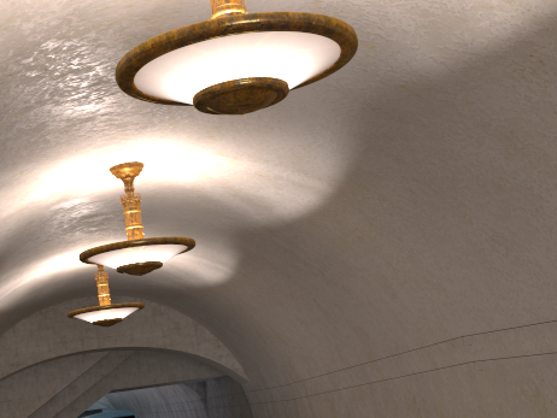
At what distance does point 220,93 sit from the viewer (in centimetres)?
431

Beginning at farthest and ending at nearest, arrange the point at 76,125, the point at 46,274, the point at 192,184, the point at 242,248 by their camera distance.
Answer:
the point at 46,274 → the point at 242,248 → the point at 192,184 → the point at 76,125

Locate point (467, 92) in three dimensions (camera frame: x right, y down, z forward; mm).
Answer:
(1095, -675, 6443)

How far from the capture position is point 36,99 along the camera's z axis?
6581 millimetres

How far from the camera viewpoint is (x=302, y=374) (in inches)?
594

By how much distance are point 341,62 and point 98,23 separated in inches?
67.4

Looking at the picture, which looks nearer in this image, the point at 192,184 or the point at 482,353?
the point at 482,353

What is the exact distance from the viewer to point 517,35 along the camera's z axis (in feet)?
18.5

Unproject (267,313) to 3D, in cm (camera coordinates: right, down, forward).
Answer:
(-16, 144, 1465)

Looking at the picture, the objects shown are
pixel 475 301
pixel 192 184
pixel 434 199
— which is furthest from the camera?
pixel 192 184

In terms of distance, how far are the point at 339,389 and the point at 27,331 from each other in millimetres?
6927

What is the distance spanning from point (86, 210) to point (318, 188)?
275 cm

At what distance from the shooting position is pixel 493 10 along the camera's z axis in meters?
5.52

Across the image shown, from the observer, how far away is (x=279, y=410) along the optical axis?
1729cm

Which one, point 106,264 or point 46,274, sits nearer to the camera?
point 106,264

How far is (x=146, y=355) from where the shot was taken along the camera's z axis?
2084cm

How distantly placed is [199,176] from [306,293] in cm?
316

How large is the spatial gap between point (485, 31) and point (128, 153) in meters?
3.85

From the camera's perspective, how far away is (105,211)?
36.2ft

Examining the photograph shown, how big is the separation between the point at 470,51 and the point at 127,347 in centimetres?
1350

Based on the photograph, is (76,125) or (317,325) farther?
(317,325)

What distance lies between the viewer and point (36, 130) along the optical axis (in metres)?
7.25

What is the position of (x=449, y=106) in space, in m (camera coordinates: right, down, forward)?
(1.03, -0.62, 6.72)
